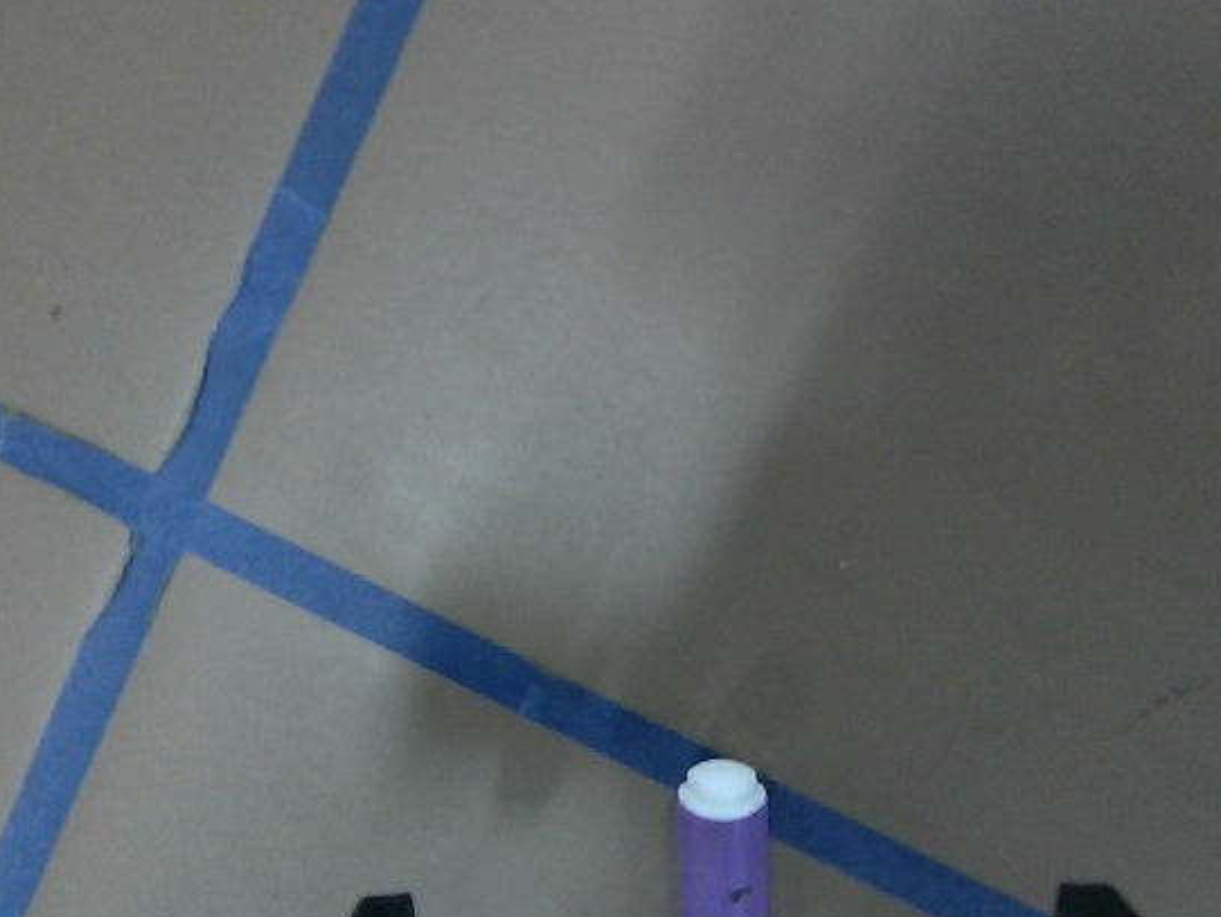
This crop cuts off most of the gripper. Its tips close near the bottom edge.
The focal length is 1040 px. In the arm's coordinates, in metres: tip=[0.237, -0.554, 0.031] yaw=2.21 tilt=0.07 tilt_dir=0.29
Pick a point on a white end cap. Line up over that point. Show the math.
White end cap: pixel (719, 791)
Going straight down, the gripper lands at: (722, 851)
Gap right in the image ≈ -0.001 m
Gap up in the image ≈ 0.009 m
Image right, in the arm's axes = (cos(yaw), sin(yaw)) = (cos(2.21), sin(2.21)) = (-0.597, 0.803)
Image up, in the arm's axes = (-sin(yaw), cos(yaw)) = (-0.803, -0.597)
Move = gap right × image right + gap up × image up = -0.001 × (-0.597, 0.803) + 0.009 × (-0.803, -0.597) = (-0.007, -0.006) m
New position = tip + move = (0.237, -0.554) + (-0.007, -0.006) = (0.230, -0.560) m
Length of the move = √((-0.007)² + (-0.006)²) = 0.009 m
Lined up before the move (within 0.02 m)? 0.009 < 0.02, so yes
